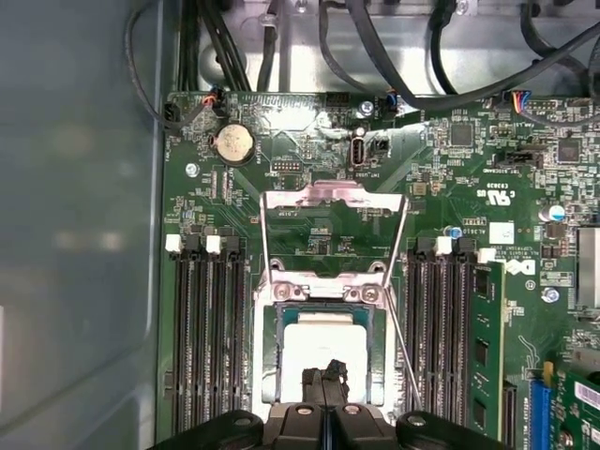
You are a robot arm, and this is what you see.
* **estimated depth of the point at (198,181):** 0.204 meters
* **the point at (454,345) depth from viewpoint:** 0.196 meters
* **excess range of the point at (188,212) relative to the point at (83,102):** 0.069 meters
